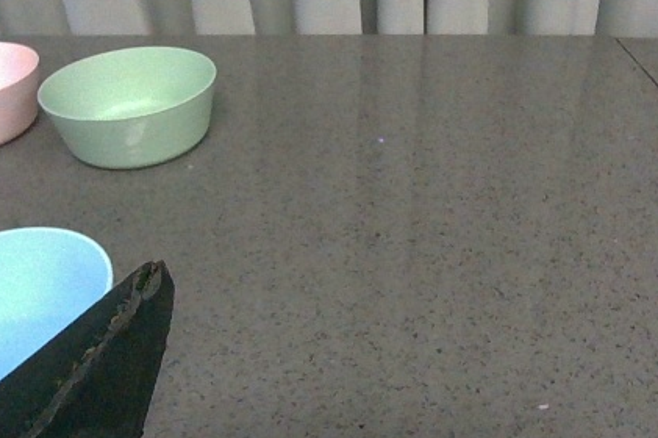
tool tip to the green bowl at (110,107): 428 millimeters
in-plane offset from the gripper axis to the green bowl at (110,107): 198 millimeters to the left, 152 millimeters down
